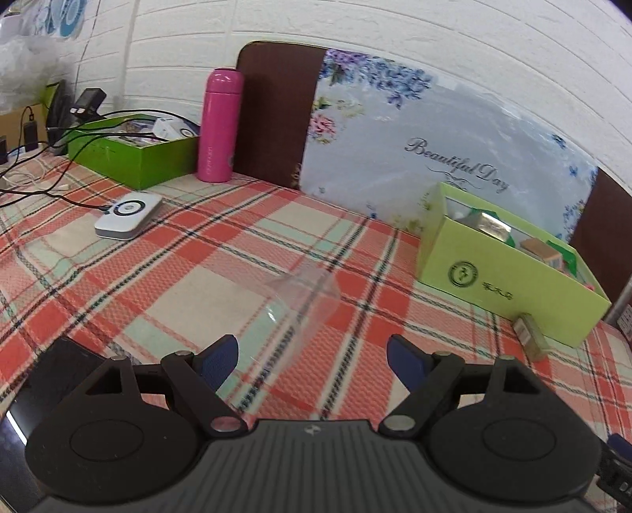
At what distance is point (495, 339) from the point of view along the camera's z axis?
0.894 feet

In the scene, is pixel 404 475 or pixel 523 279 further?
pixel 523 279

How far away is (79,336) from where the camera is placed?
173 millimetres

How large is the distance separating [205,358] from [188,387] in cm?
3.1

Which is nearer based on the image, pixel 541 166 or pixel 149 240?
pixel 149 240

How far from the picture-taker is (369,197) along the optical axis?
462mm

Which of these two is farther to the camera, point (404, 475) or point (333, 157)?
point (333, 157)

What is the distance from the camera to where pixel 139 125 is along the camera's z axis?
48.9cm

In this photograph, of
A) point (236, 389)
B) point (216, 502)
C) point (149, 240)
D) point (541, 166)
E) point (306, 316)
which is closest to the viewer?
point (216, 502)

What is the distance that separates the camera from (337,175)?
18.20 inches

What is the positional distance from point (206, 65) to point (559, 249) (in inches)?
27.13

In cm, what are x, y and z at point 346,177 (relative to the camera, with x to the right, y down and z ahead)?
(5.6, -14.6, 46.0)

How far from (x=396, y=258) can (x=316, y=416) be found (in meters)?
0.236

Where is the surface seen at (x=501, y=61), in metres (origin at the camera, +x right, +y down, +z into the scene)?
(0.291, -0.315, 0.294)

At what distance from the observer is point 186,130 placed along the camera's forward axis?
484mm

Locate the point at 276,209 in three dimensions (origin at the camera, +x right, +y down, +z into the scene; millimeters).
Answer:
(-49, -81, 406)

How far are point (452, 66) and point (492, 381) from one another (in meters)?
0.457

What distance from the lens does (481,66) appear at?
1.023 feet

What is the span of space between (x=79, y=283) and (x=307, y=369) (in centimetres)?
22.2

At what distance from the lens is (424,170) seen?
0.408 meters

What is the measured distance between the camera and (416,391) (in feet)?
0.241

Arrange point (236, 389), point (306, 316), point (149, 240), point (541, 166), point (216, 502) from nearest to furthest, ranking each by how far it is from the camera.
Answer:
point (216, 502), point (236, 389), point (306, 316), point (149, 240), point (541, 166)

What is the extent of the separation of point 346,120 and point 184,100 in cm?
36.2
